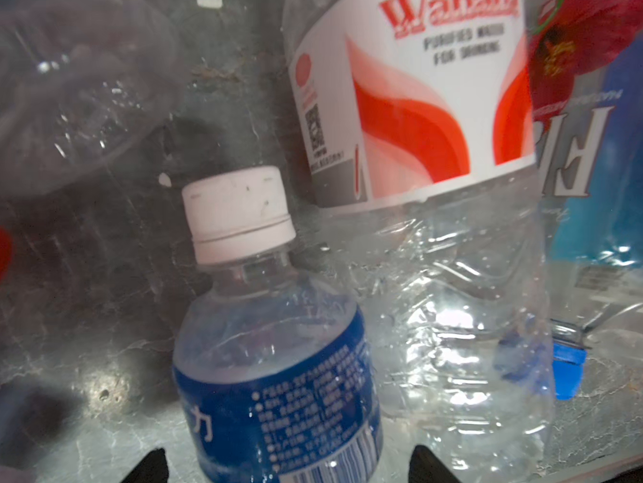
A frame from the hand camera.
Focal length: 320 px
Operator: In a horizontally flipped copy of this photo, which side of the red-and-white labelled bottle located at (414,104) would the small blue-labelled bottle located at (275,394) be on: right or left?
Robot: Right
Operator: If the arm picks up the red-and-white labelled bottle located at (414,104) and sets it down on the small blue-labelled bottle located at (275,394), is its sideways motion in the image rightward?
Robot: No
